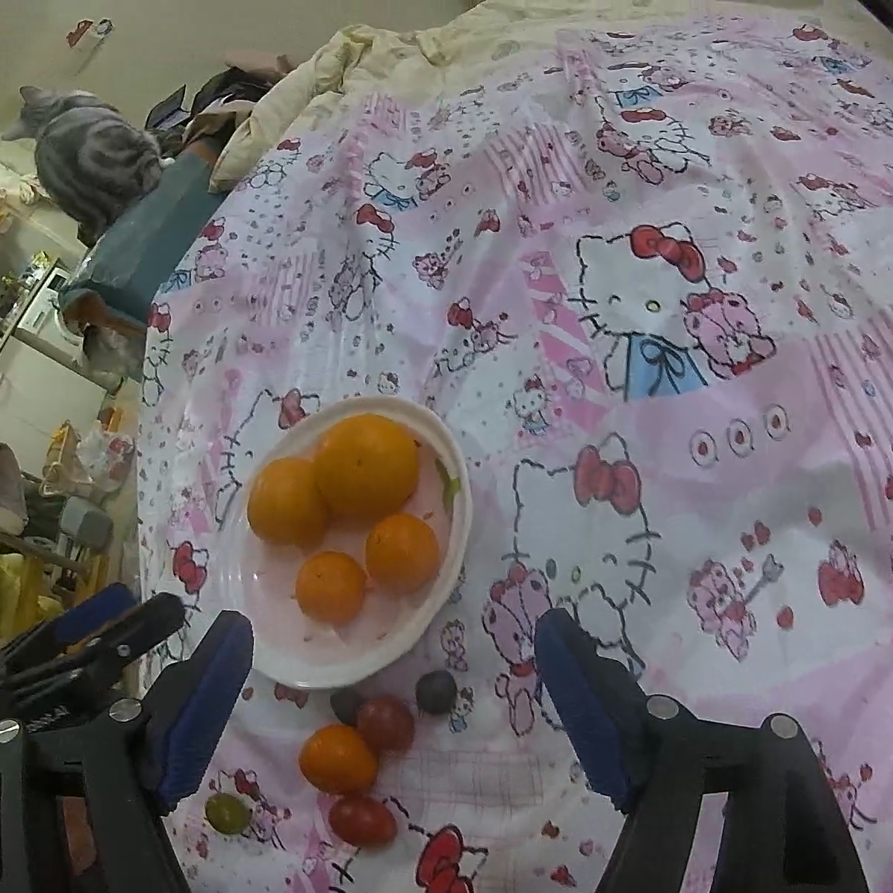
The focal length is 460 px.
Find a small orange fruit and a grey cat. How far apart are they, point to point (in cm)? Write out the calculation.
Small orange fruit: pixel (401, 547), depth ~ 24.5 cm
Grey cat: pixel (98, 163), depth ~ 43.2 cm
Offset across the image ~ 67.4 cm
Depth offset = 43.2 - 24.5 = 18.7 cm
Straight-line distance = sqrt(offset across the image**2 + depth offset**2) = sqrt(67.4**2 + 18.7**2) = 69.9 cm
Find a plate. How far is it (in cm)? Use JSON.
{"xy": [301, 652], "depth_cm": 27.8}
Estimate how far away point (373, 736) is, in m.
0.223
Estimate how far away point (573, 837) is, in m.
0.142
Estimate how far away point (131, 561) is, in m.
1.484
